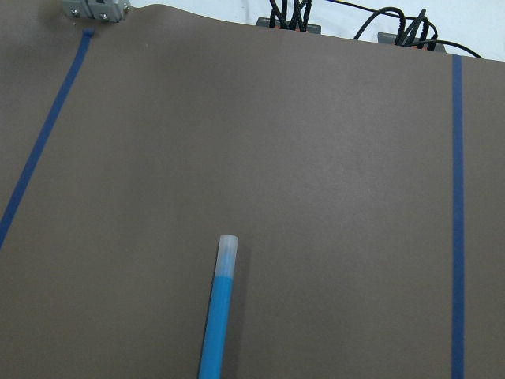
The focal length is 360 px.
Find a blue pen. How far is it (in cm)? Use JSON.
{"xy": [213, 350], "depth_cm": 27.9}
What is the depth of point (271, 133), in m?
0.361
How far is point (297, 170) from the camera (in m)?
0.347
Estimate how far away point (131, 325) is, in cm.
29.4
